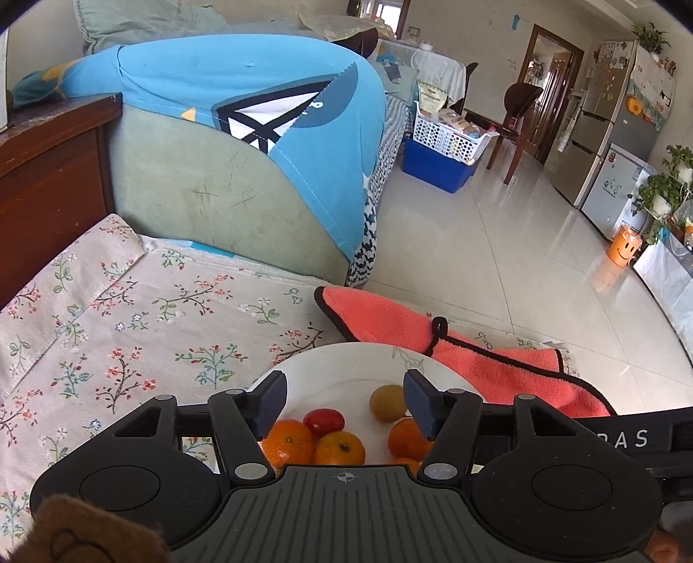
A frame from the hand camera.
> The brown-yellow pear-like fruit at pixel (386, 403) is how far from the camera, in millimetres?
224 mm
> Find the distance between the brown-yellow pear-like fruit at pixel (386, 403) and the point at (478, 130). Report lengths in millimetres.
1638 mm
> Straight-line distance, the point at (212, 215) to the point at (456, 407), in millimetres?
320 mm
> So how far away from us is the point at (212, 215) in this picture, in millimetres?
325 mm
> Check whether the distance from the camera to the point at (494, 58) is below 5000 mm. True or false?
True
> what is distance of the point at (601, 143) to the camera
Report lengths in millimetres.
1865 mm
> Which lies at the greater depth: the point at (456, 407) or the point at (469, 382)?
The point at (469, 382)
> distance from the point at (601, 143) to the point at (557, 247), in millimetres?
1533 mm
